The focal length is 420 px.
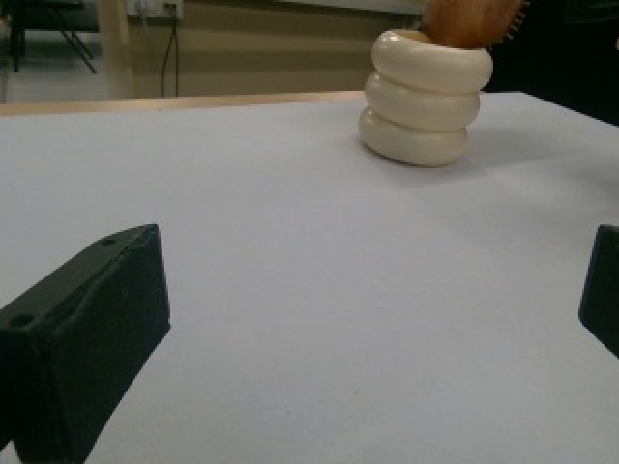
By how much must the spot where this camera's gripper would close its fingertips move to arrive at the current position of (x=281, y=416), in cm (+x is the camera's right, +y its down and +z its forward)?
(-2.6, 6.8, 4.9)

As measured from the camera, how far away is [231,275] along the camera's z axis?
224 mm

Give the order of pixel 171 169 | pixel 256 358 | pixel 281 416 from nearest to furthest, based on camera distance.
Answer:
pixel 281 416 < pixel 256 358 < pixel 171 169

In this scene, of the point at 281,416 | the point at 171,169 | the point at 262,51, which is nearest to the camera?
the point at 281,416

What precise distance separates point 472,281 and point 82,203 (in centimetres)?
24.1

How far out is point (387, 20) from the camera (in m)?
1.741

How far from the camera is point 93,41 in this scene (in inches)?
126.81

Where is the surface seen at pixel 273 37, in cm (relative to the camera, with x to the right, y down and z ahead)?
(-13.3, -73.2, 158.4)

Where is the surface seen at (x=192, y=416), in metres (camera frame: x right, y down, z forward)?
(-0.043, 0.069, 0.157)

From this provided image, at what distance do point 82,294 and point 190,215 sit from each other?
206 millimetres

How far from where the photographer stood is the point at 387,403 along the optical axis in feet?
0.553

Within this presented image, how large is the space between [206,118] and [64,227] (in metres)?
0.205

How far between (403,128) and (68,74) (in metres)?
3.027

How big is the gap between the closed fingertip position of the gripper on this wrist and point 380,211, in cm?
19.2

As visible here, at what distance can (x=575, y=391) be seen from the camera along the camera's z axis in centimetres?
18.2

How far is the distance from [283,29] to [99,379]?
1.706 metres

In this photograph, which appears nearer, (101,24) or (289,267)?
(289,267)

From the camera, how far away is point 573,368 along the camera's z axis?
7.57 inches

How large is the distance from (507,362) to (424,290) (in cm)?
5.6

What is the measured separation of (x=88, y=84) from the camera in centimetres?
261.1

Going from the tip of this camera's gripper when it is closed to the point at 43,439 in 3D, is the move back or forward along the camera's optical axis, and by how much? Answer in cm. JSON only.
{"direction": "back", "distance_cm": 5.0}

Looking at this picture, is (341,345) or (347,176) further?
(347,176)

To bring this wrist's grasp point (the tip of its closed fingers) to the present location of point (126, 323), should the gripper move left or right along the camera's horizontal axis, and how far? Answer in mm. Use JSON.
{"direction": "left", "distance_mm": 48}

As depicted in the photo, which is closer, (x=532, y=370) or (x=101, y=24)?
(x=532, y=370)

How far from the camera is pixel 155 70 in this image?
147.0 centimetres

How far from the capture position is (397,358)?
18.9cm

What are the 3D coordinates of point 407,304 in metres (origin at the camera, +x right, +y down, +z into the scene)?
(0.052, 0.038, 0.220)
